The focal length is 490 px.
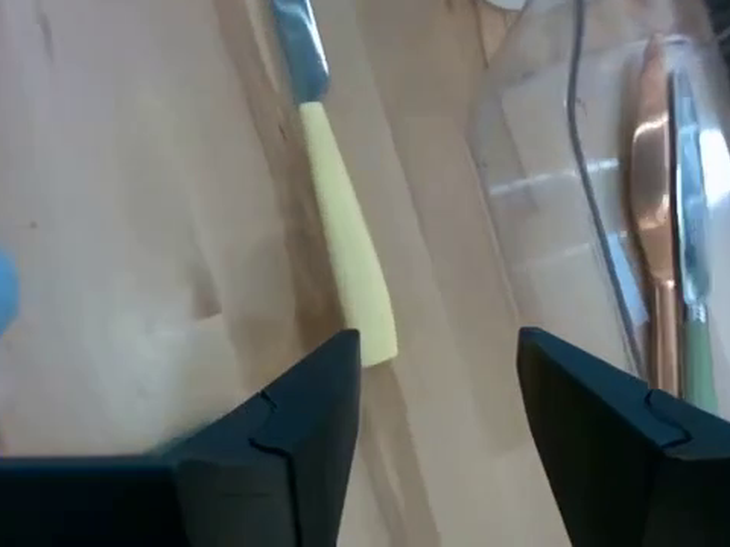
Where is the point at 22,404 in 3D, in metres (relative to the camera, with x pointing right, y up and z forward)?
(-0.124, -0.048, 0.188)

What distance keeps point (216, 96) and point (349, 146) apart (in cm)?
5.7

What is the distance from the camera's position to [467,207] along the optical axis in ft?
0.71

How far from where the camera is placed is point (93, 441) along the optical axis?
19.0cm

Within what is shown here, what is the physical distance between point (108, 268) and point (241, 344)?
57 millimetres

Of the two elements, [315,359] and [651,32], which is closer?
[315,359]

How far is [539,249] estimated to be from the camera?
8.69 inches

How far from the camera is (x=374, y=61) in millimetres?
215

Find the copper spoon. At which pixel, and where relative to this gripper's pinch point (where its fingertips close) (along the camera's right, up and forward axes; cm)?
(653, 198), offset (11.9, 5.4, 11.7)

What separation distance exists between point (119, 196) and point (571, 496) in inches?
7.33

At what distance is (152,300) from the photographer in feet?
0.64

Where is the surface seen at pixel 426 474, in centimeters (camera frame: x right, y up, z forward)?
(2.6, -8.5, 20.7)

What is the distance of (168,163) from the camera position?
0.20 metres

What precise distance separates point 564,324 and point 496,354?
0.04 meters

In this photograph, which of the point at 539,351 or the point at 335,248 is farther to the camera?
the point at 335,248

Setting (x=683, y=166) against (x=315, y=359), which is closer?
(x=315, y=359)

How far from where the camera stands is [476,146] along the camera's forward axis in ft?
0.72

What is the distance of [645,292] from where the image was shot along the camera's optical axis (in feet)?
0.74
